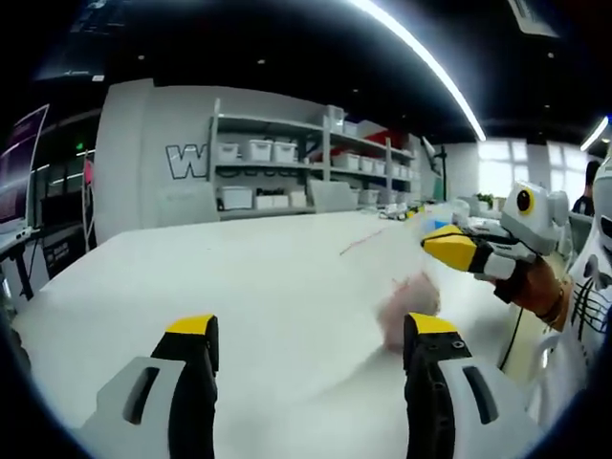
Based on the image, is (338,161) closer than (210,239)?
No

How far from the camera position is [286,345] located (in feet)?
0.61

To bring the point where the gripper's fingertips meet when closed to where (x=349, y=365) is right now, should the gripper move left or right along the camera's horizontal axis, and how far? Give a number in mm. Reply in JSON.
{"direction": "right", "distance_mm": 40}

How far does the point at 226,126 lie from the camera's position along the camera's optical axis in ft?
7.39

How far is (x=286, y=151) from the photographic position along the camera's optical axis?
94.14 inches

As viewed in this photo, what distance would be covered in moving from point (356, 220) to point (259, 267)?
2.640 ft

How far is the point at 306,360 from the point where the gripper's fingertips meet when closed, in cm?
8.5

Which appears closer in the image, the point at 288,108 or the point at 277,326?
the point at 277,326

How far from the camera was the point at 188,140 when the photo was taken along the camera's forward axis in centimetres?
225.4

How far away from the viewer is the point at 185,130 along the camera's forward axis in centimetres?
220.0

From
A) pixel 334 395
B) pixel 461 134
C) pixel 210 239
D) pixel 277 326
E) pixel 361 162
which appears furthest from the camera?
pixel 461 134

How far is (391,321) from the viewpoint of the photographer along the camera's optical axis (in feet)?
0.51

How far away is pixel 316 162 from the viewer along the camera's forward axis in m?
3.30

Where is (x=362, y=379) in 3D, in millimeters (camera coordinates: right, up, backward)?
(46, -131, -135)

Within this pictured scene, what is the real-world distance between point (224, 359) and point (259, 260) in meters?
0.31

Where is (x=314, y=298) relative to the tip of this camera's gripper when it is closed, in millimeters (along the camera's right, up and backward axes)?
(9, -54, -163)

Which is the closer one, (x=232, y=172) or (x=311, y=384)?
(x=311, y=384)

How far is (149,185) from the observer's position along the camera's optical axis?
201.2 cm

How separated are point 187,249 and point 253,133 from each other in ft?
8.76

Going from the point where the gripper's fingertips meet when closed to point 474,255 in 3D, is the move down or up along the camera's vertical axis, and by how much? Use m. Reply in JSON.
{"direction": "up", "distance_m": 0.027}

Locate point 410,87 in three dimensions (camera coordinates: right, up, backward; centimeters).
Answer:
(174.0, 241.3, -253.8)

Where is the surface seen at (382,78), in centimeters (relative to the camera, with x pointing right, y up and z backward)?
(116.0, 238.2, -244.1)

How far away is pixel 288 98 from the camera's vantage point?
119.55 inches

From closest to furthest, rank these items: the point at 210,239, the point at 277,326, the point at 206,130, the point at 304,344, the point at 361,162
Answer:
the point at 304,344
the point at 277,326
the point at 210,239
the point at 206,130
the point at 361,162

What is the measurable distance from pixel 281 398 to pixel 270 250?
43.7cm

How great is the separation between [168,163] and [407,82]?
3.85 m

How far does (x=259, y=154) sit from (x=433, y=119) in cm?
400.7
